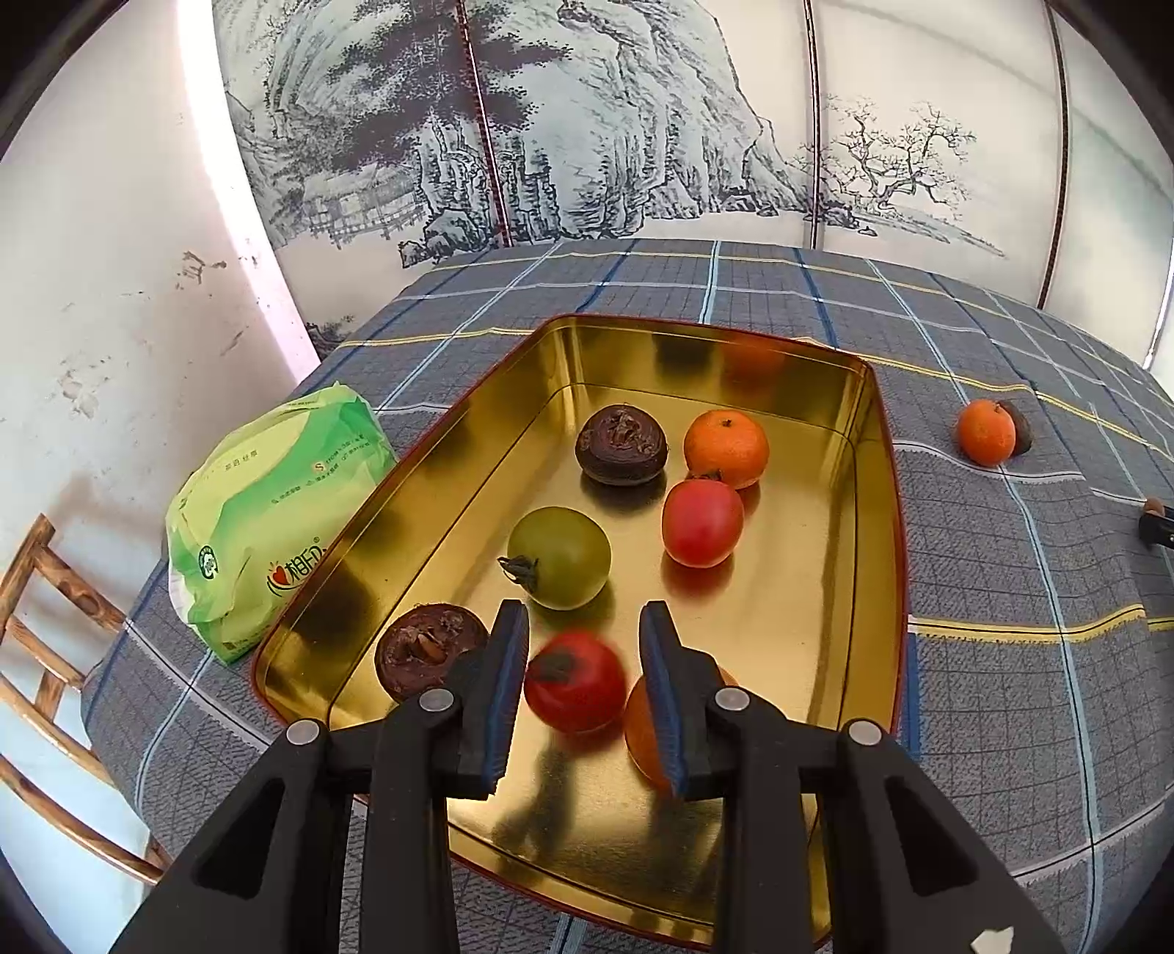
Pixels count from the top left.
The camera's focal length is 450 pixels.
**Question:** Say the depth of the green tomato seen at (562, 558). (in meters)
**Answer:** Its depth is about 0.149 meters.

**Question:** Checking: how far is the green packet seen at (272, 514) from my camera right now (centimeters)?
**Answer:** Its depth is about 15.3 centimeters.

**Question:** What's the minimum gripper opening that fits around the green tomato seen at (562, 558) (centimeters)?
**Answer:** Around 3.8 centimeters, I'd say.

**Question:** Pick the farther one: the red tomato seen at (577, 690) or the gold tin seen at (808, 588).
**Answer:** The gold tin, I'd say.

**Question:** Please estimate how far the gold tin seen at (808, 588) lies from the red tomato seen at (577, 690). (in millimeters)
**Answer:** Straight line: 102 millimeters.

